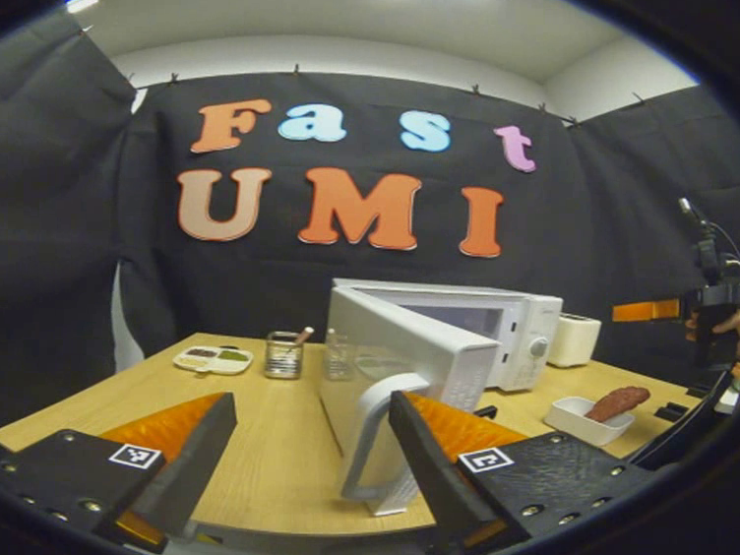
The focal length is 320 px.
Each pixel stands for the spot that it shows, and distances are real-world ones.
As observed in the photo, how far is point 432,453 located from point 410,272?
0.88m

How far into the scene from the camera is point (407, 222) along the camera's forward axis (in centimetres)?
97.2

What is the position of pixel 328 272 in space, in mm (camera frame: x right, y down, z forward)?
(-128, -19, 960)

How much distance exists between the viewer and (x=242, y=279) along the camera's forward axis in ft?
3.03

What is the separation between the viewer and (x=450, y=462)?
0.09 meters

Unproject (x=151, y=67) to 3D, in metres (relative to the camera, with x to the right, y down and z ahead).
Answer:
(-0.937, -1.135, 0.873)

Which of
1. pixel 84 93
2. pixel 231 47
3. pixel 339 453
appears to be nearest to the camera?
pixel 339 453

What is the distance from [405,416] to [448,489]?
5.9 centimetres

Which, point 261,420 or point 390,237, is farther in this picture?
point 390,237

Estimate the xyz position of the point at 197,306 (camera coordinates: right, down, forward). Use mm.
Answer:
(-565, 112, 921)

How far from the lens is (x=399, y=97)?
979mm

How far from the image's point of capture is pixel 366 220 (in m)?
0.96

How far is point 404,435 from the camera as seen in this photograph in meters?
0.13

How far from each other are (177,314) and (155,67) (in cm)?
130.5

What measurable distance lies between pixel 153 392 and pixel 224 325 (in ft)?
1.75

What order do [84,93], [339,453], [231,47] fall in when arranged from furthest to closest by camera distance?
[231,47] → [84,93] → [339,453]

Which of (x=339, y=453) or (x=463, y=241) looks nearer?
(x=339, y=453)

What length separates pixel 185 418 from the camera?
0.338 feet

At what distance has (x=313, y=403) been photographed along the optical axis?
51.2cm

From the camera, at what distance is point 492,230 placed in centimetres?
96.7

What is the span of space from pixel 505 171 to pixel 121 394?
124.6 centimetres

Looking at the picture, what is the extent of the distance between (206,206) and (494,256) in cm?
95.2
